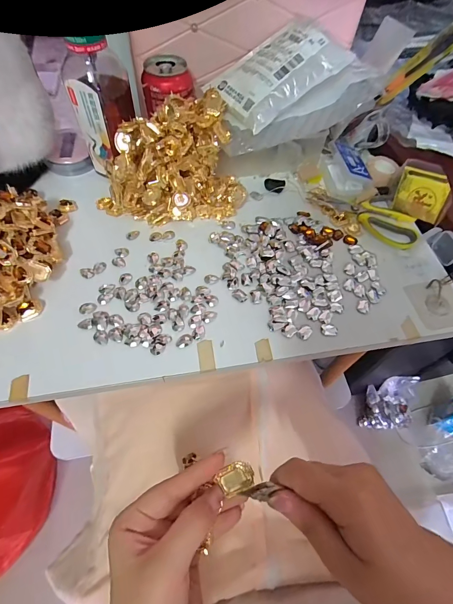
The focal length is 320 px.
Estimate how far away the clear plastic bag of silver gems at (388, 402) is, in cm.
76.4
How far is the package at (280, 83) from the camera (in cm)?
38.5
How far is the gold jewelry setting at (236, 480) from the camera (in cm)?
21.7
